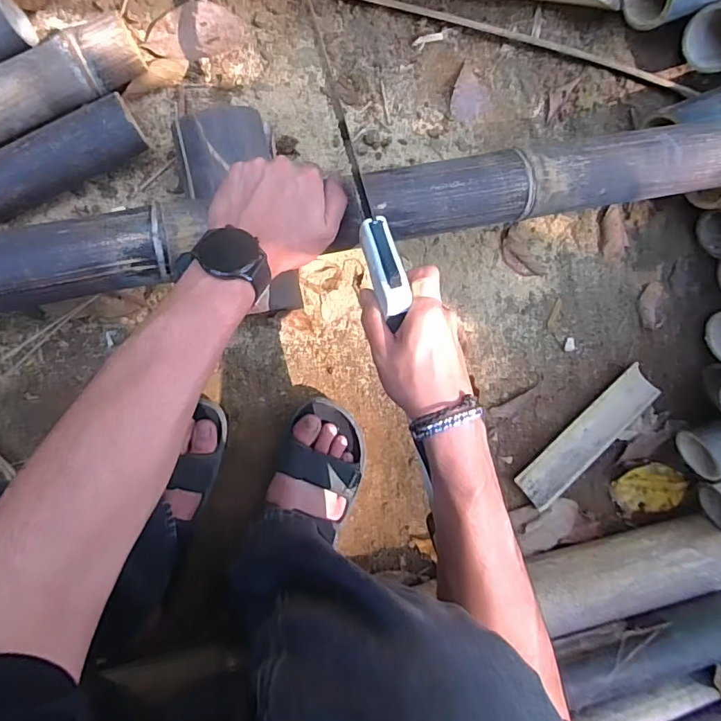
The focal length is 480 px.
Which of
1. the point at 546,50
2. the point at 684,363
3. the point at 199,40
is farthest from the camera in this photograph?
the point at 684,363

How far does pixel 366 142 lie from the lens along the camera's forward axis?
54.1 cm

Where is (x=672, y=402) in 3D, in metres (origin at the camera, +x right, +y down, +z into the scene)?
(0.434, 0.048, 0.730)

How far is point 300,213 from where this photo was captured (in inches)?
14.38

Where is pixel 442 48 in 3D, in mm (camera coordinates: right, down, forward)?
(100, -384, 547)

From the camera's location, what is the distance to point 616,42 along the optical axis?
0.576 m

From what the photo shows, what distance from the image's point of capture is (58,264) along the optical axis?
1.190 ft

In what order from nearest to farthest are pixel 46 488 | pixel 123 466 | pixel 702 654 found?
1. pixel 46 488
2. pixel 123 466
3. pixel 702 654

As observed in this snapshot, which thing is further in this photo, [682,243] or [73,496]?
[682,243]

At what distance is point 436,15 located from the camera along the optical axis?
53.4cm

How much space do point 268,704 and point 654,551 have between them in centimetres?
58.1

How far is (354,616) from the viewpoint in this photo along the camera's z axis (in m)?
0.299

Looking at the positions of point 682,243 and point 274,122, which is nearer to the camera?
point 274,122

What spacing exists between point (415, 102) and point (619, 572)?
0.626 meters

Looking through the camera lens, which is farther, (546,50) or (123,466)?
(546,50)

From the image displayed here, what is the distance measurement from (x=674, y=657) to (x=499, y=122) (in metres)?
0.655

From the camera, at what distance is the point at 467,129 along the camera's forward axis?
22.61 inches

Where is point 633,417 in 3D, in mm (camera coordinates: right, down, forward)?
(369, 68, 712)

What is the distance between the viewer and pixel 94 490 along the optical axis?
0.254 meters

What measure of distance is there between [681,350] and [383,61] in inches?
22.56

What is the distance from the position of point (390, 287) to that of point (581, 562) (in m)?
0.482

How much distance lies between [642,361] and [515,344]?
18.9cm

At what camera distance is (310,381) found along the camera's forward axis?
24.28 inches
